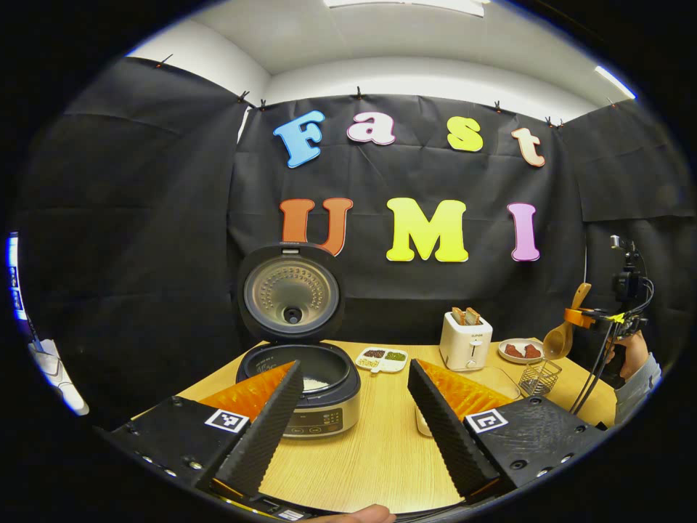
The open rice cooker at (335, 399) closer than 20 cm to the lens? Nope.
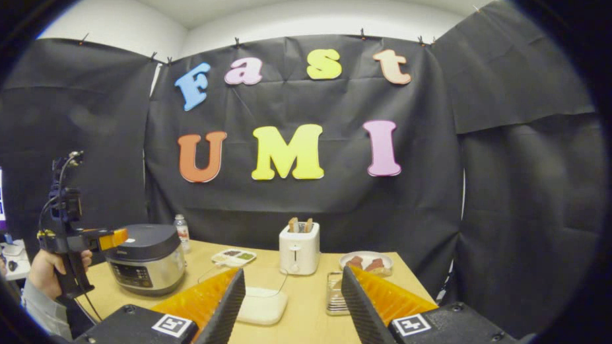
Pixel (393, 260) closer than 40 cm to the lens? Nope.
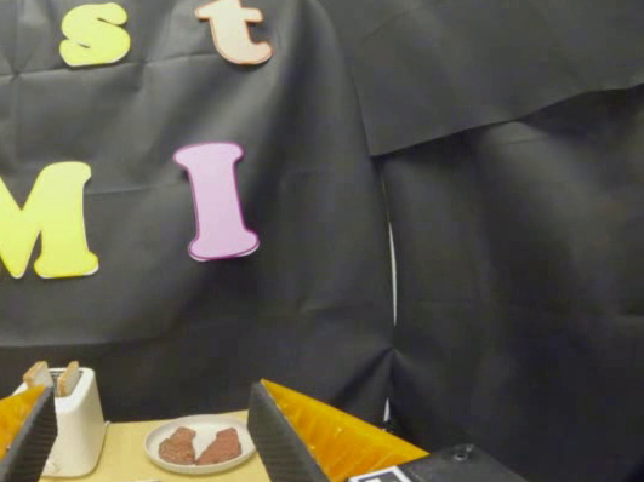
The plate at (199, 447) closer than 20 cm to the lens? Nope.
